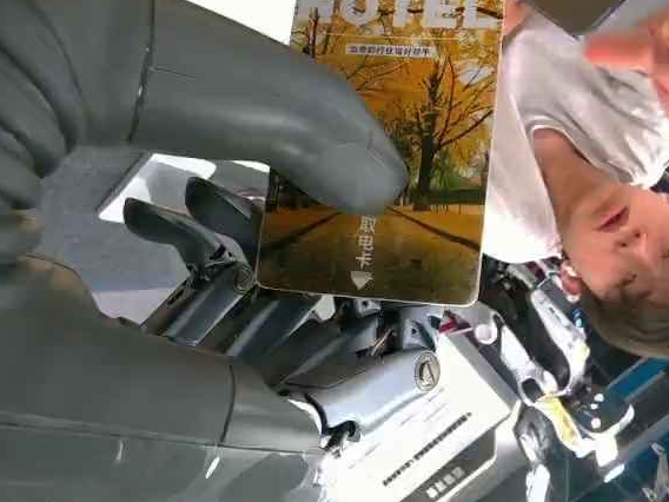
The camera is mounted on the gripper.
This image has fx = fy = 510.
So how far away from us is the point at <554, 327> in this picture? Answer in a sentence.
The point at <554, 327> sits about 190 cm away.
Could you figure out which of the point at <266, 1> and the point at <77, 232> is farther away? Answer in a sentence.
The point at <77, 232> is further away.
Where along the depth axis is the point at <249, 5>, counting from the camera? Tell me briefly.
Approximately 45 cm.
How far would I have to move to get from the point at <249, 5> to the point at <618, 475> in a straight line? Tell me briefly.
401 cm
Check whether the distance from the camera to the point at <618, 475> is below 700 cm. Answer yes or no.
yes
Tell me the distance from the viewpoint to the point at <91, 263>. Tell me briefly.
190 cm from the camera.
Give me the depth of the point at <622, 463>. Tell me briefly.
Estimated at 334 cm.
